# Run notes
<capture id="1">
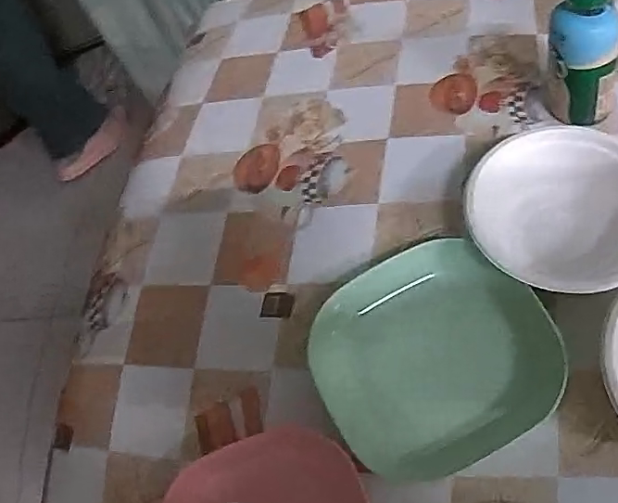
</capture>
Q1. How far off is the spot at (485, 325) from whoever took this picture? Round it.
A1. 37 cm

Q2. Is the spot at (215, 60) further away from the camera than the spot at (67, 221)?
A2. No

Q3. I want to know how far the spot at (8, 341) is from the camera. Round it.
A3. 138 cm

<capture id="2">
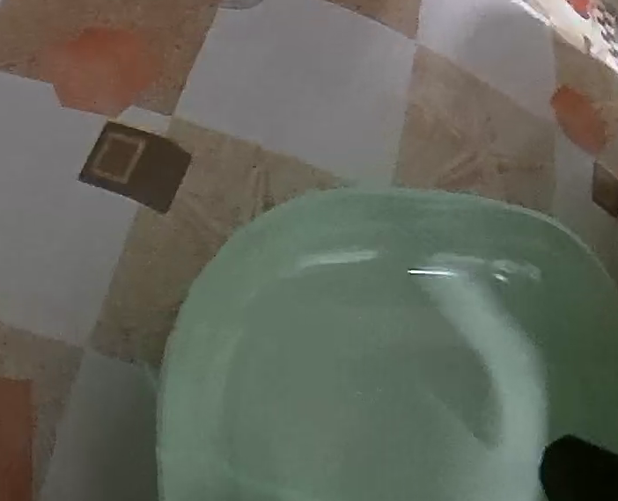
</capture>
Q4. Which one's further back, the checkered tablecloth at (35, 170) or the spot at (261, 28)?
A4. The spot at (261, 28)

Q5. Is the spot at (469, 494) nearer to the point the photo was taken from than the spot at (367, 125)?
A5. Yes

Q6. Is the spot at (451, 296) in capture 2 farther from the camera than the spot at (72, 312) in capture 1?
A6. No

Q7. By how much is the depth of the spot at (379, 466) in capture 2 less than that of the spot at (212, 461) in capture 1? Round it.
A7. 23 cm

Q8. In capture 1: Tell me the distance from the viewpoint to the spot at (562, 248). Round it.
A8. 37 cm

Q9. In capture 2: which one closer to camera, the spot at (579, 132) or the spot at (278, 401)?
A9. The spot at (278, 401)

